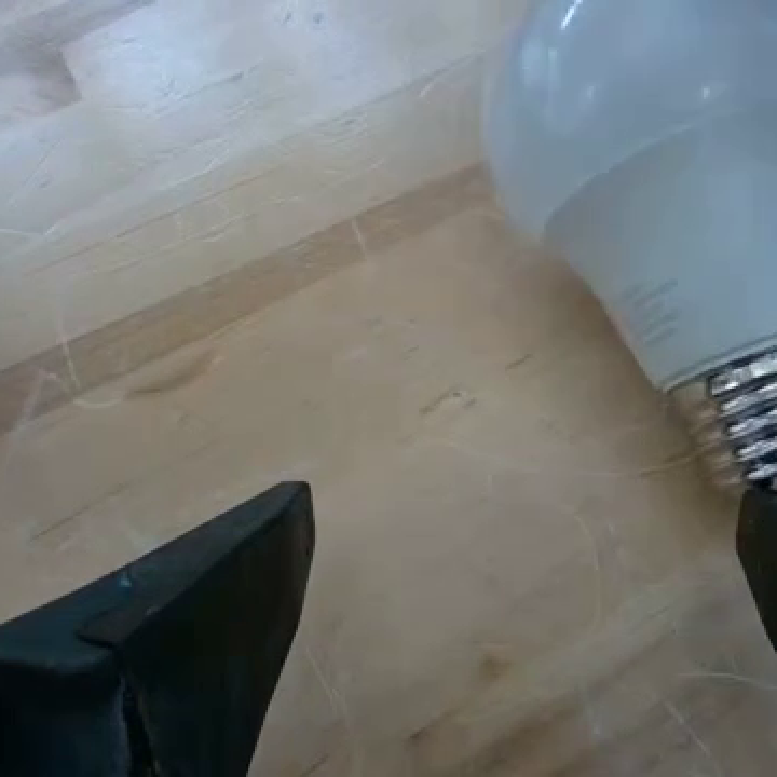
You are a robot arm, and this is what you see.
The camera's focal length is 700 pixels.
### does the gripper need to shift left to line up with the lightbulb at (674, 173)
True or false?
False

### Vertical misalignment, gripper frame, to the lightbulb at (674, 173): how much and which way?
5.1 centimetres up

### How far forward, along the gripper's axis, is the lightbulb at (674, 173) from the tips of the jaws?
Approx. 1.9 centimetres

